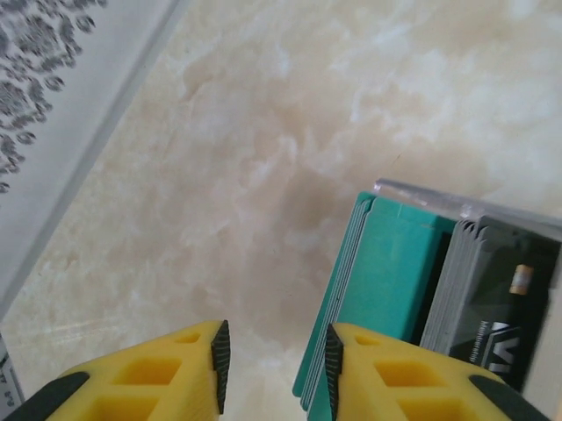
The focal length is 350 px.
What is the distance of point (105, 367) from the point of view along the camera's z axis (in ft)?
0.22

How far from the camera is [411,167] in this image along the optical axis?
0.19m

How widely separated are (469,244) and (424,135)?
8.9cm

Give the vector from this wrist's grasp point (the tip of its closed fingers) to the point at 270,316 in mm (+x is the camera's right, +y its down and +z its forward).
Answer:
(-4, 33, 131)

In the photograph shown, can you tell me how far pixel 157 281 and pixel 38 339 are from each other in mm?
183

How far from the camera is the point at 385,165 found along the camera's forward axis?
7.84 inches

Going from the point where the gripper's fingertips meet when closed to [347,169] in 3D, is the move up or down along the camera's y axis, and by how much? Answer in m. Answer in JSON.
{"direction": "up", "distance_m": 0.061}

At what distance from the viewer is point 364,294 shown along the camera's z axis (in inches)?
5.04

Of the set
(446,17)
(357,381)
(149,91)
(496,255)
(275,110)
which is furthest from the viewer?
(149,91)

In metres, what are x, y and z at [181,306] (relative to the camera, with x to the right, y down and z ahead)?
(-0.071, 0.071, 0.263)

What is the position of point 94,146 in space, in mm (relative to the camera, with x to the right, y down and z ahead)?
(-180, -66, 341)

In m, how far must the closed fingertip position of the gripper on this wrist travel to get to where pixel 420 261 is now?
0.07

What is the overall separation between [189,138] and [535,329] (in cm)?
24.6

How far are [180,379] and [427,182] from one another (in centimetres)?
16.7

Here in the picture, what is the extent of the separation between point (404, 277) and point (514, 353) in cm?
4.5

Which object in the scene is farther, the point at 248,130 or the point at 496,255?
the point at 248,130

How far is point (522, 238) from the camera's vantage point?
122mm

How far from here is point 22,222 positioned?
36.9 cm

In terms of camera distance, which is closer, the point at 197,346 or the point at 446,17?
the point at 197,346

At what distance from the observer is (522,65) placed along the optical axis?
0.17 m

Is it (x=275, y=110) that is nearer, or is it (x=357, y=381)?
(x=357, y=381)

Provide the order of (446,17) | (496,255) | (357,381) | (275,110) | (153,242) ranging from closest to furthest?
1. (357,381)
2. (496,255)
3. (446,17)
4. (275,110)
5. (153,242)

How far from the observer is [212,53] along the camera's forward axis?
274mm

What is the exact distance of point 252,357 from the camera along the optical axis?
8.99 inches

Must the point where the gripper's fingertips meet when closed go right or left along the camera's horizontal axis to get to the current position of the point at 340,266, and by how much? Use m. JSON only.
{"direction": "right", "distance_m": 0.024}

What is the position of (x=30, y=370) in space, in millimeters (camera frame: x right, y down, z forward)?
(-253, 163, 353)

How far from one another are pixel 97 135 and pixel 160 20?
12.5cm
